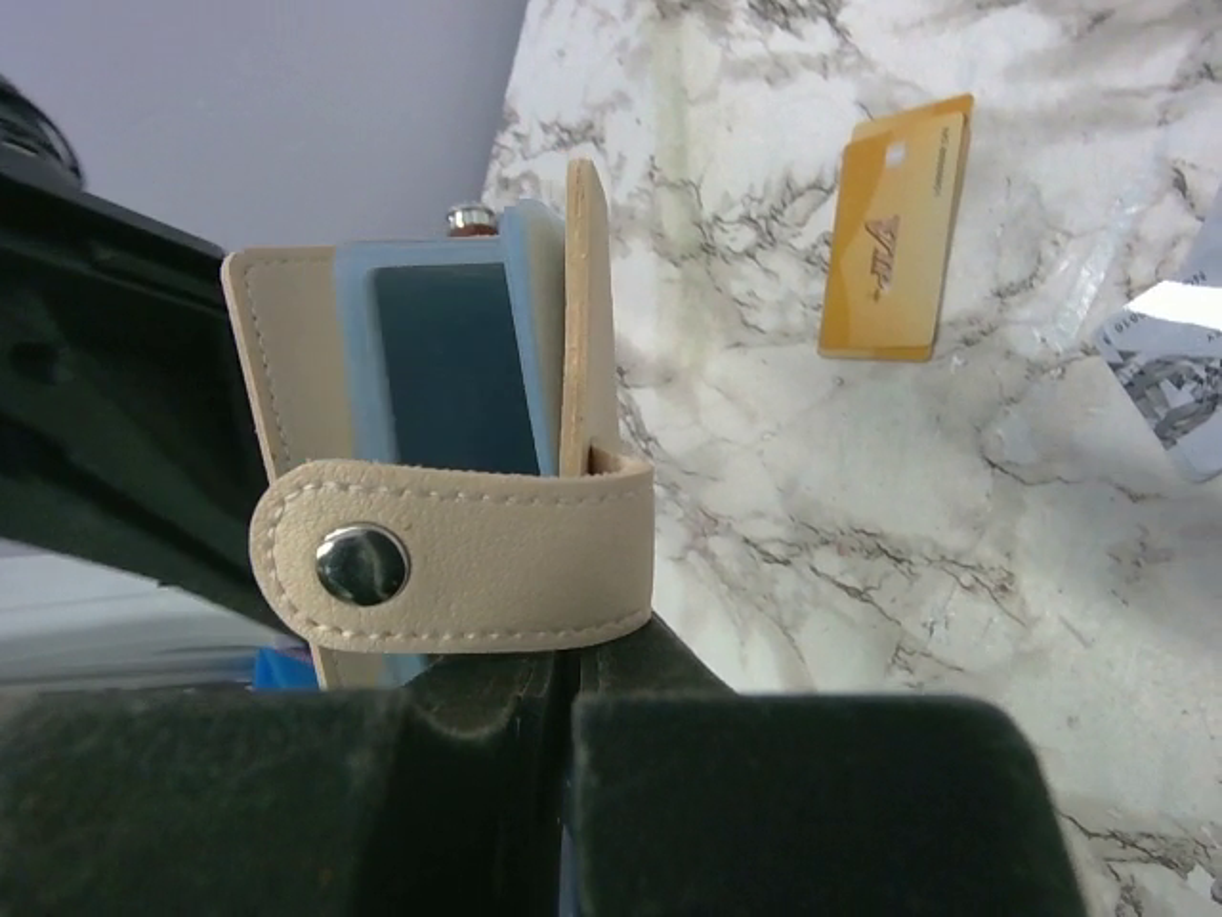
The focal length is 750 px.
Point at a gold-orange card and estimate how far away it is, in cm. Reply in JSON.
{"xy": [898, 230], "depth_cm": 28.7}
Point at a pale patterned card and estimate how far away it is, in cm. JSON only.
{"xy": [1175, 373], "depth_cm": 20.8}
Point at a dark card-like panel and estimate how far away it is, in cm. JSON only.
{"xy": [449, 365], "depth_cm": 11.5}
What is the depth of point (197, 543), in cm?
15.2
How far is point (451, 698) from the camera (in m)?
0.075
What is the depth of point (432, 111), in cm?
64.6
